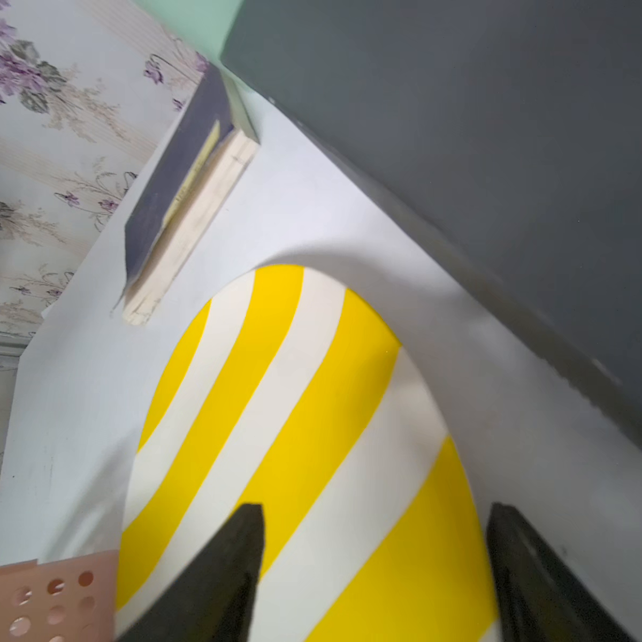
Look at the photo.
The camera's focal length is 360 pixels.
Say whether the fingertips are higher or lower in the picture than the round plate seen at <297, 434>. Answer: lower
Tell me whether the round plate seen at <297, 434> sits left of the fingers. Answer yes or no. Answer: yes
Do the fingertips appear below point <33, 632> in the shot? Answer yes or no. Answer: no
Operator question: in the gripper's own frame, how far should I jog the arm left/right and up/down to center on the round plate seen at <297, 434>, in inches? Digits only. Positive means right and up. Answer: -1.3, -1.0
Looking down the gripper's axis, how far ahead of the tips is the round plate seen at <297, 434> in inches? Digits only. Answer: 2.3
